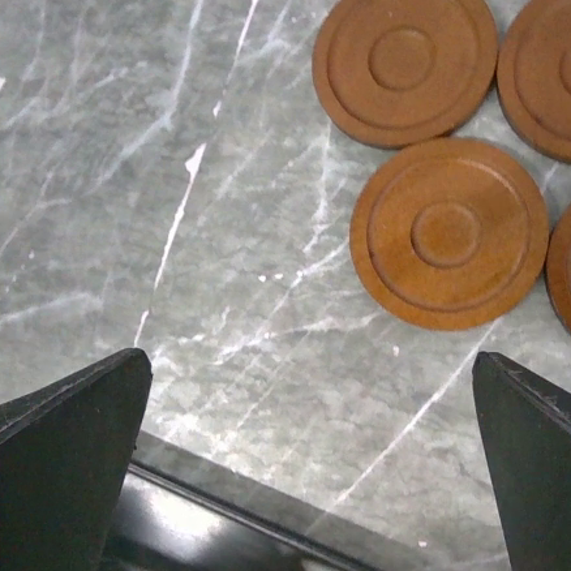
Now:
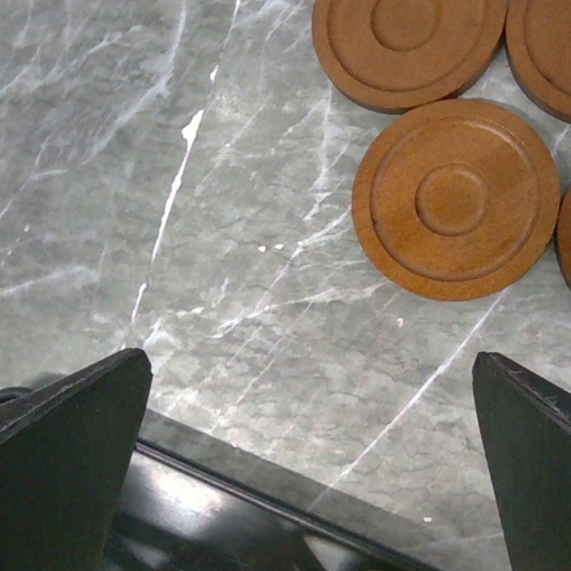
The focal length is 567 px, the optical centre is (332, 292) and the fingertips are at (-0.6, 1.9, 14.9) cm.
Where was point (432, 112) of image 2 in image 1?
[426, 150]
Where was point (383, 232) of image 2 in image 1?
[380, 264]
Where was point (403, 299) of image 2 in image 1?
[399, 328]
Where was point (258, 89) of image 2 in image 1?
[259, 124]
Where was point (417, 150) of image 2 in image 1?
[413, 186]
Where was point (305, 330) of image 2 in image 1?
[304, 358]
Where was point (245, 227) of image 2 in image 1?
[246, 257]
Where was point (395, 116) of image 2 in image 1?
[392, 153]
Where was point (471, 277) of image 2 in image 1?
[464, 307]
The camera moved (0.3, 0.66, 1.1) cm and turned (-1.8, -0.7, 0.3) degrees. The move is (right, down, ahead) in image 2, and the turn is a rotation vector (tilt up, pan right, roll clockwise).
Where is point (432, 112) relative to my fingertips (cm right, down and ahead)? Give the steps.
In image 1: (426, 150)
Lens distortion: small
Without the rotation = (426, 150) rotated by (1.8, 0.7, -0.3) degrees = (433, 130)
Shift in y = 130 - 112 = 18 px
Pixels from centre = 130 - 292 = -162 px
Depth = (focal length * move down - pixels from centre * move ahead) / shift = (567 * 0.66 - (-162) * 1.1) / 18 = (374.22 - (-178.2)) / 18 = 552.42 / 18 = 30.7 cm
Right of the camera = (x - centre x) * depth / focal length = (432 - 332) * 30.7 / 567 = 5.4 cm
Down from the camera = (y - centre y) * depth / focal length = (112 - 292) * 30.7 / 567 = -9.7 cm
From the fingertips = (right, down, depth) - fingertips = (5.4, -9.7, 30.7) - (-0.6, 1.9, 14.9) = (6.0, -11.6, 15.8) cm
Would closing now pinch that exact spot? no
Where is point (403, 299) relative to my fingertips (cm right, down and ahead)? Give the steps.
In image 1: (399, 328)
Lens distortion: small
Without the rotation = (399, 328) rotated by (1.8, 0.7, -0.3) degrees = (406, 310)
Shift in y = 310 - 299 = 11 px
Pixels from centre = 310 - 292 = 18 px
Depth = (focal length * move down - pixels from centre * move ahead) / shift = (567 * 0.66 - 18 * 1.1) / 11 = (374.22 - 19.8) / 11 = 354.42 / 11 = 32.2 cm
Right of the camera = (x - centre x) * depth / focal length = (403 - 332) * 32.2 / 567 = 4.0 cm
Down from the camera = (y - centre y) * depth / focal length = (299 - 292) * 32.2 / 567 = 0.4 cm
From the fingertips = (right, down, depth) - fingertips = (4.0, 0.4, 32.2) - (-0.6, 1.9, 14.9) = (4.6, -1.5, 17.3) cm
Would closing now pinch that exact spot? no
